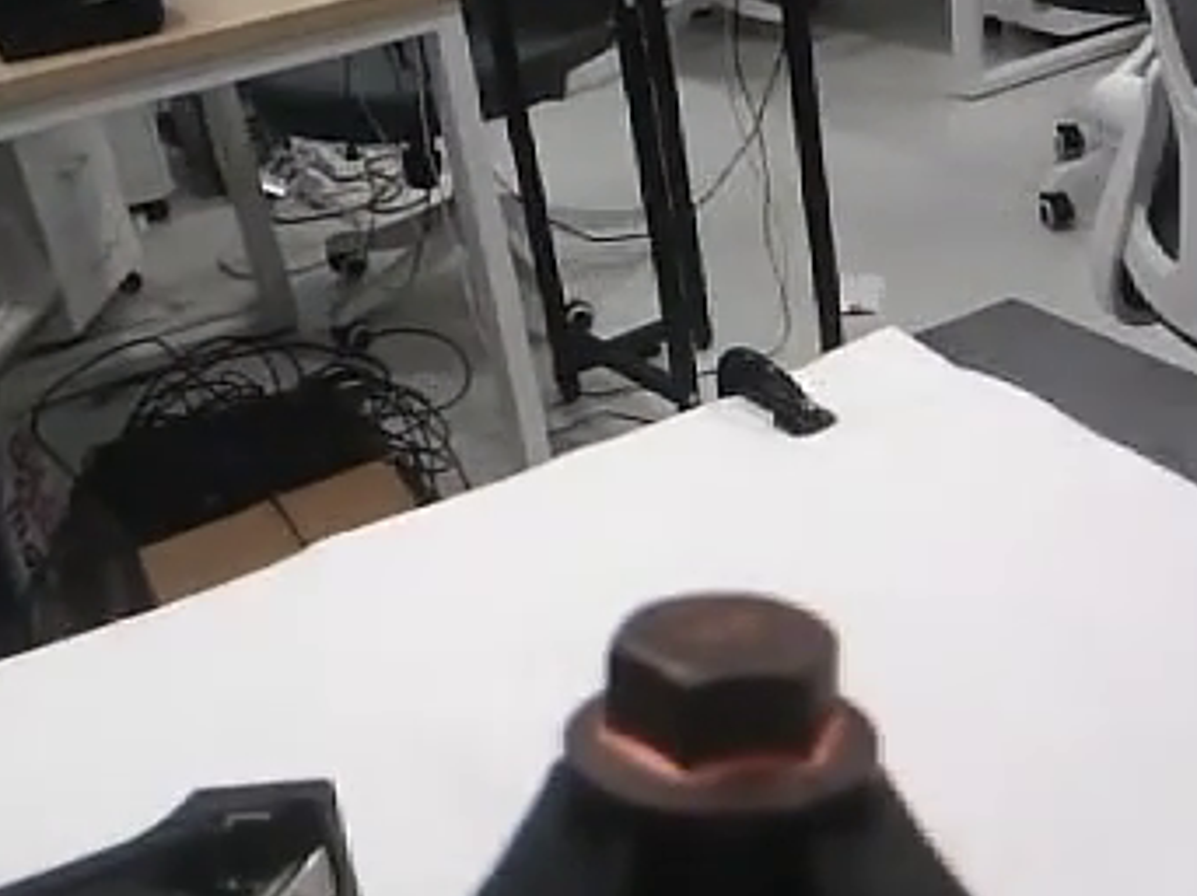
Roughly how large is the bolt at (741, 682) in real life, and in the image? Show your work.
Actual size ~ 1.4 cm
Opposite edges: (610, 682), (838, 682)
Size in the image = 838 - 610 = 228 px
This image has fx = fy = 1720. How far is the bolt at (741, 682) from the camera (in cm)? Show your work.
Depth = focal length * actual size / size in the image = 1720 * 1.4 / 228 = 10.6 cm
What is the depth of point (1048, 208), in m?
2.87
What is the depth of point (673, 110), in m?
2.20
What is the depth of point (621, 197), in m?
3.11
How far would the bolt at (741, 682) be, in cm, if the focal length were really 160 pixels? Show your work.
Depth = focal length * actual size / size in the image = 160 * 1.4 / 228 = 1.0 cm
